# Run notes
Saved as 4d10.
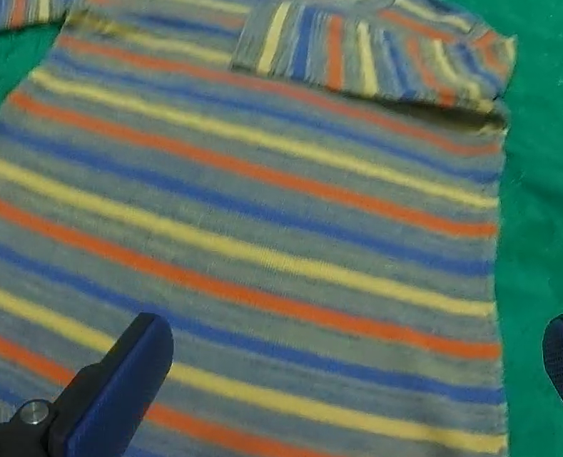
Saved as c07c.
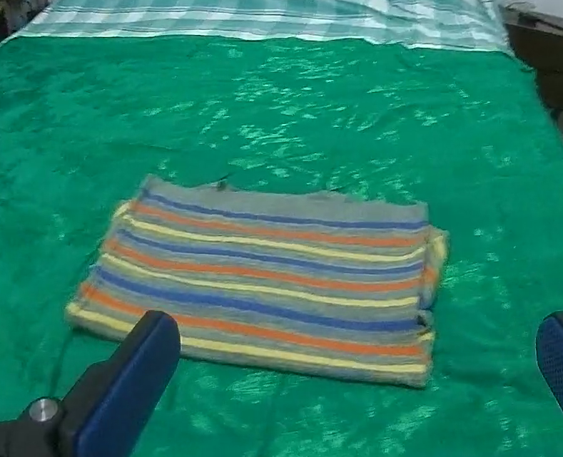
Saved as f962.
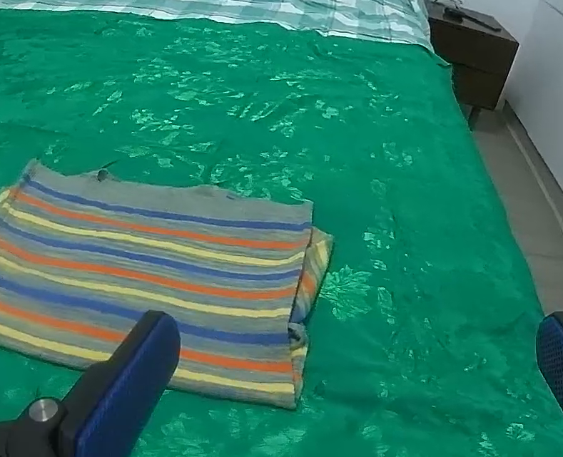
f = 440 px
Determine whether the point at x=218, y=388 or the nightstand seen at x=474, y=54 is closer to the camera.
point at x=218, y=388
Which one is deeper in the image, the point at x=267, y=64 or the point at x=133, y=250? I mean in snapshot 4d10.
point at x=267, y=64
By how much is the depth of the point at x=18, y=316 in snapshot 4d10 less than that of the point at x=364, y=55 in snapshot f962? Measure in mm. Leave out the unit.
769
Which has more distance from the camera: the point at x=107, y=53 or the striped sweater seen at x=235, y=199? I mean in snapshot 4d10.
point at x=107, y=53
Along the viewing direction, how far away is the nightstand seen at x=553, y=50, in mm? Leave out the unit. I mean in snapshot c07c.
1371
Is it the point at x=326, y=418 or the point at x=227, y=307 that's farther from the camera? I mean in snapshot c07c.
point at x=227, y=307
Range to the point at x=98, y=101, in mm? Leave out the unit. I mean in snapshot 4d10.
292
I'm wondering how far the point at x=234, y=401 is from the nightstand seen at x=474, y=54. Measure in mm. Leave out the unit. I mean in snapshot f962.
1616
